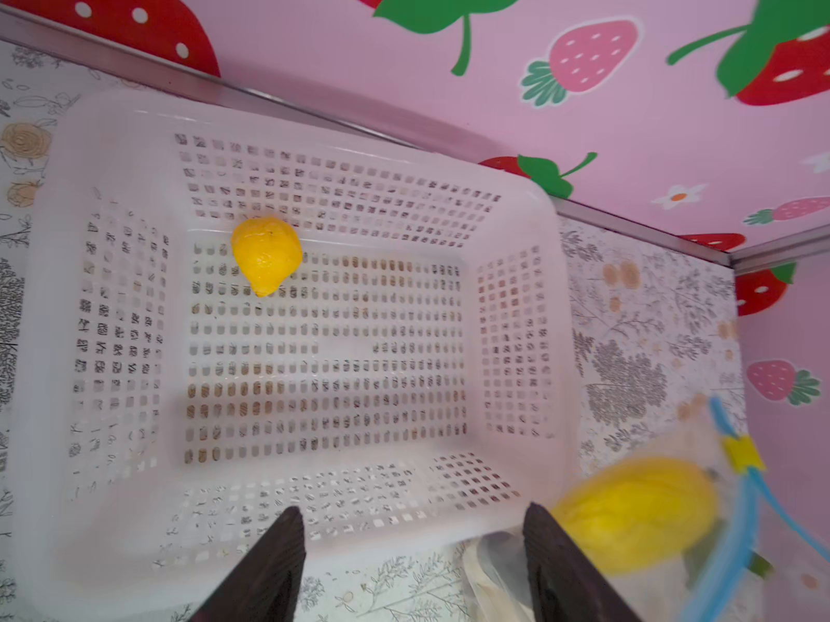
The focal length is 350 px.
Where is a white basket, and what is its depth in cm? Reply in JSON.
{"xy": [374, 398], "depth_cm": 33.8}
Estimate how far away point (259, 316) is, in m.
0.30
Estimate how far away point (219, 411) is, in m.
0.29
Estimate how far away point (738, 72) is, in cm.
30.5
